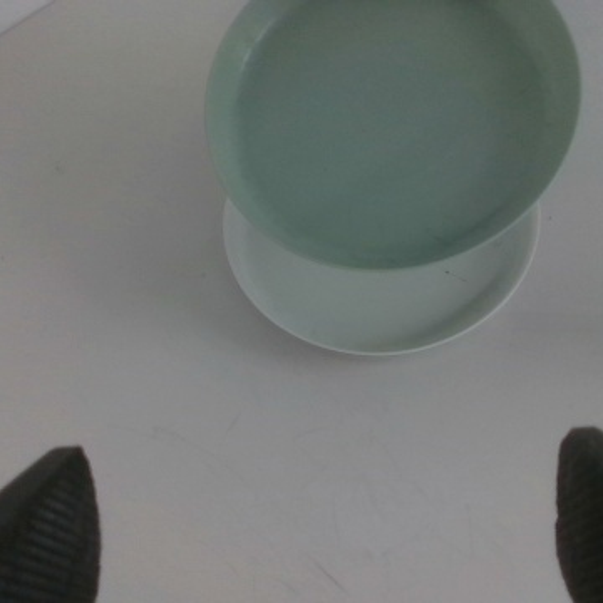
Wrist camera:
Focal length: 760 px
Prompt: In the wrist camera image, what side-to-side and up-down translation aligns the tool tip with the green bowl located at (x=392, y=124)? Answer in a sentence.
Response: In the plane normal to the approach direction, the tool must move to align with the green bowl located at (x=392, y=124) by 4.2 cm right and 0.8 cm up.

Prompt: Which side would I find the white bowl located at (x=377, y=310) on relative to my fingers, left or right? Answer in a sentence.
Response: The side of the gripper that the white bowl located at (x=377, y=310) is on is the right.

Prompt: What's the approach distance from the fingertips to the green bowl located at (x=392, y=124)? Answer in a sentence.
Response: The approach-axis offset between the TCP and the green bowl located at (x=392, y=124) is 31.5 cm.

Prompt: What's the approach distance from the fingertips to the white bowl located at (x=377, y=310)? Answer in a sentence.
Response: Ignoring sideways offset, the white bowl located at (x=377, y=310) is ahead of the fingertips along the approach axis by 31.2 cm.

